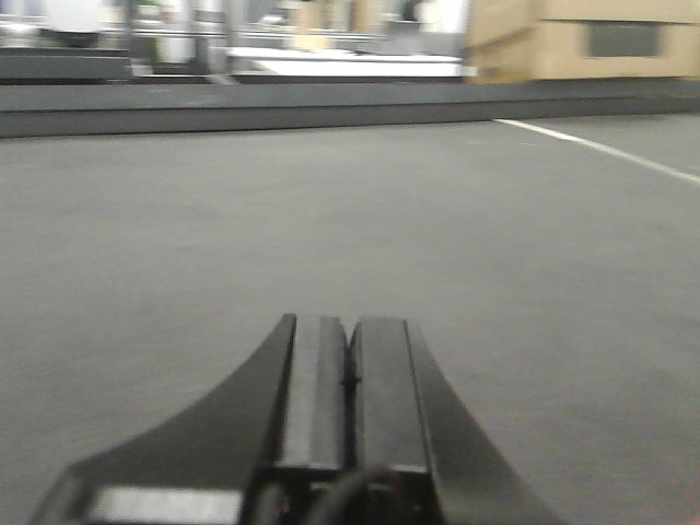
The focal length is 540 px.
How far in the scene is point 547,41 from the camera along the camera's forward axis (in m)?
1.119

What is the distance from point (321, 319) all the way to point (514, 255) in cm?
44.6

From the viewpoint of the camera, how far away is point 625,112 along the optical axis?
1277mm

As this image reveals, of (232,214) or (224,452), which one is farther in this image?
(232,214)

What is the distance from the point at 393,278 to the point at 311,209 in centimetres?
18.1

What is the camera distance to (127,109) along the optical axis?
0.889 metres

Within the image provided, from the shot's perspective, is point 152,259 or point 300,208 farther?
point 300,208

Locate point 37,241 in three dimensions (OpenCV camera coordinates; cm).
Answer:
(-27.6, 0.3, 50.1)

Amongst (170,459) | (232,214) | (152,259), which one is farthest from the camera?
(232,214)

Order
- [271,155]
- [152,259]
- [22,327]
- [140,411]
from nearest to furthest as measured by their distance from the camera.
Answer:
[140,411] < [22,327] < [152,259] < [271,155]

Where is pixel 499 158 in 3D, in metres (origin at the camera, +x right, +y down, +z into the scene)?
(0.258, -0.128, 0.864)

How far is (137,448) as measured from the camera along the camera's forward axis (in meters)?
0.068

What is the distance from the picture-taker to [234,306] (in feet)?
1.352

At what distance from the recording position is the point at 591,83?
1.215 meters

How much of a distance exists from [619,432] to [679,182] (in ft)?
1.935

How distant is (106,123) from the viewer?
88.1cm

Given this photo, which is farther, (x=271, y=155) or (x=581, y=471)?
(x=271, y=155)

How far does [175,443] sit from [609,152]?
3.248 feet

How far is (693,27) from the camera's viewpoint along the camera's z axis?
4.083 feet

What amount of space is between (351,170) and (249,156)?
6.21 inches

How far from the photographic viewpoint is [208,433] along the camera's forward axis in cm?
7.3

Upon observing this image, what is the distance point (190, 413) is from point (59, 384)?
0.284m

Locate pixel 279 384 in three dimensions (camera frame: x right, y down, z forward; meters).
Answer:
(-0.009, 0.024, 0.088)
